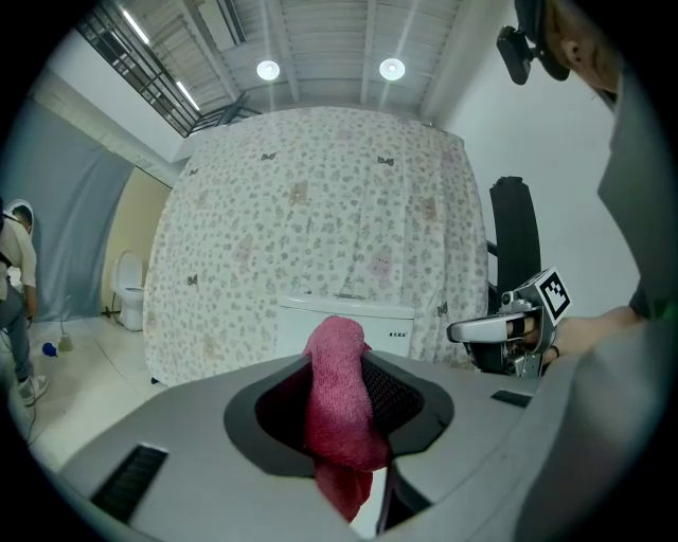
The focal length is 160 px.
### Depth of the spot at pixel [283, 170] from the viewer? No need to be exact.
Maybe 27 inches.

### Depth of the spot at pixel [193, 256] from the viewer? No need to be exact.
Maybe 26 inches.

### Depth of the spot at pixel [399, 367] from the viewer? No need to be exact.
Maybe 3 inches.

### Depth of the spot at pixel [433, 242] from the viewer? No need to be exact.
Maybe 26 inches.

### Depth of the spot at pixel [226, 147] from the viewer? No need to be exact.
Maybe 30 inches.

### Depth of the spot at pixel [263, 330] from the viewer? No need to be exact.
Maybe 24 inches.

